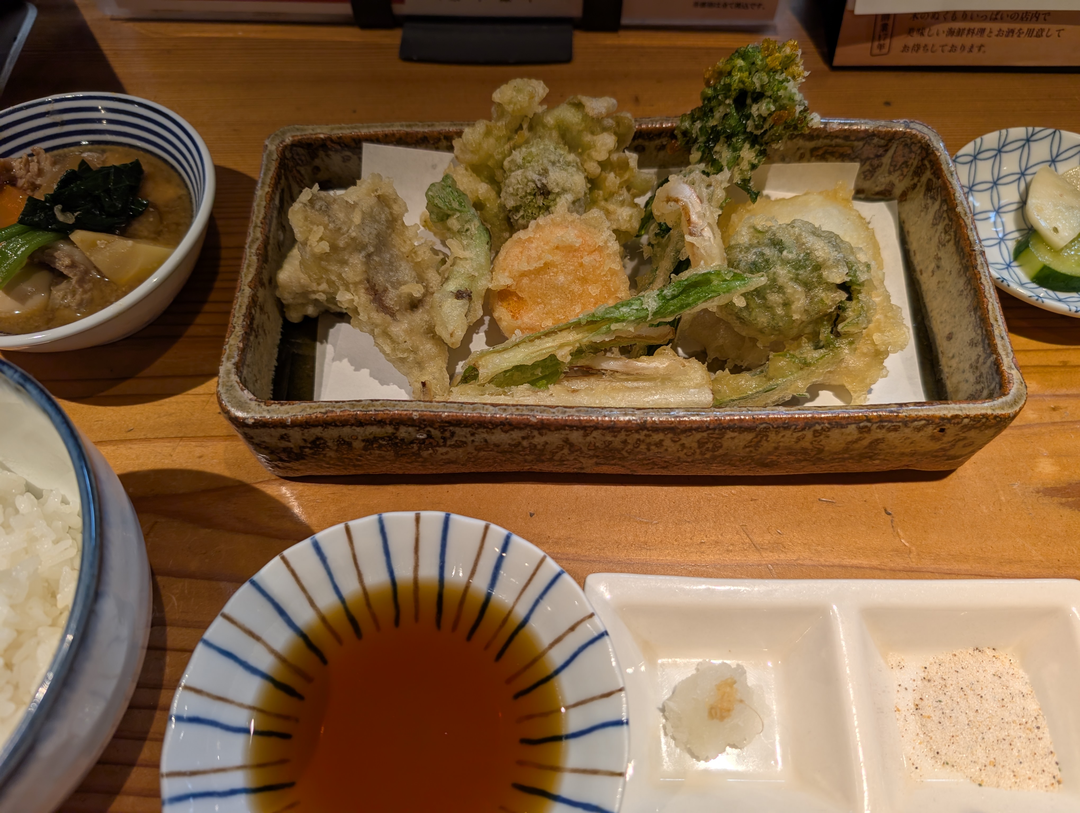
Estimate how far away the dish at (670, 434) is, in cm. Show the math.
Edges: (225, 334), (1006, 324)
Real size ≈ 27.1 cm
Size in the image = √((1006 - 225)² + (334 - 324)²) = 781 px
Focal length ≈ 750 px
Distance from the camera = focal length × real size / size in the image = 750 × 27.1 / 781 = 26.0 cm
